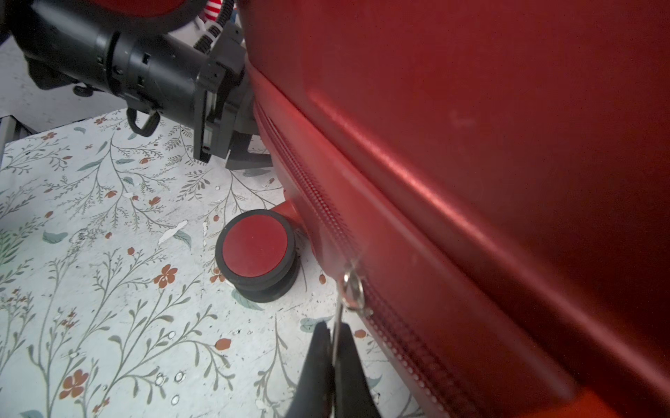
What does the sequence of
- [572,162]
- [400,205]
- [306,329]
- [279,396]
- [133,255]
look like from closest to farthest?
1. [572,162]
2. [400,205]
3. [279,396]
4. [306,329]
5. [133,255]

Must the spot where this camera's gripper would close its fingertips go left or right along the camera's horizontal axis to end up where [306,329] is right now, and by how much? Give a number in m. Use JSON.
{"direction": "left", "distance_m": 0.020}

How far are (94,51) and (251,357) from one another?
21.4 cm

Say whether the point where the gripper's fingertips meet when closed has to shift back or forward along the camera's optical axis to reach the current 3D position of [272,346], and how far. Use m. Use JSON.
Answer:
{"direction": "forward", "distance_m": 0.076}

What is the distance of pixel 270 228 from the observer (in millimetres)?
173

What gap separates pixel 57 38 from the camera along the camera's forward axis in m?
0.143

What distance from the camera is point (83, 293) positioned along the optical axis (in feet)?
0.656

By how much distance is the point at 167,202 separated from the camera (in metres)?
0.265

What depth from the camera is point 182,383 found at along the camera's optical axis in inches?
6.25

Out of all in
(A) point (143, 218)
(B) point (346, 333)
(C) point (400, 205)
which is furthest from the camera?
(A) point (143, 218)

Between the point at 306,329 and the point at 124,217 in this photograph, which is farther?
the point at 124,217

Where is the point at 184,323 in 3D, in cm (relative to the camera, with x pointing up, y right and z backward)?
(-8.6, -11.5, -18.3)

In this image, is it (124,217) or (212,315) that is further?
(124,217)

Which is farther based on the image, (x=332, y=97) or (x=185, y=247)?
(x=185, y=247)

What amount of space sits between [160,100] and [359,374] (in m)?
0.204

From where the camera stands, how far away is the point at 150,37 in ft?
0.523

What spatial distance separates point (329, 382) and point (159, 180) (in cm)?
31.4

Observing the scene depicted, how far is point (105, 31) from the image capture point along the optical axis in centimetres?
14.8

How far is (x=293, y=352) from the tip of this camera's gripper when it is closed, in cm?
9.2

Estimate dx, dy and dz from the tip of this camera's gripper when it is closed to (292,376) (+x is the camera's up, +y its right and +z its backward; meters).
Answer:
(-0.058, -0.027, -0.065)

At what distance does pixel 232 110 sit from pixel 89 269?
7.71 inches

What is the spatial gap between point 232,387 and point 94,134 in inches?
16.37

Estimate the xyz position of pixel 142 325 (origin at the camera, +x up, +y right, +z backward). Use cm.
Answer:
(-8.7, -14.8, -18.3)

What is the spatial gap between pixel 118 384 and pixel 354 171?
215 millimetres

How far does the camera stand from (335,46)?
6.0cm

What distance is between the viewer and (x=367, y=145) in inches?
2.44

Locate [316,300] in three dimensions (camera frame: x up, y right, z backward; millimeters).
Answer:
(-72, -12, -191)
